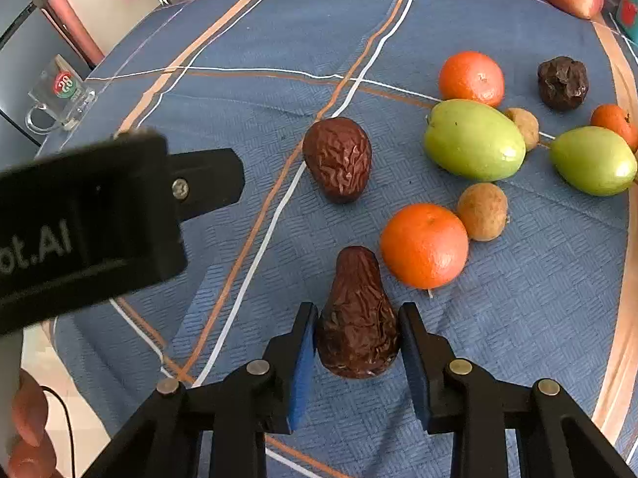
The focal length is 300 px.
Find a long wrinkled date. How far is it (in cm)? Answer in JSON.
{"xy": [359, 329], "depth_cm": 9.9}
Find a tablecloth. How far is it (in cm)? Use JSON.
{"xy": [528, 304], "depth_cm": 11.7}
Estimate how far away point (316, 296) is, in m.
0.14
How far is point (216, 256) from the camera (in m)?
0.15
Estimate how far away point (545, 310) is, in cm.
11.5
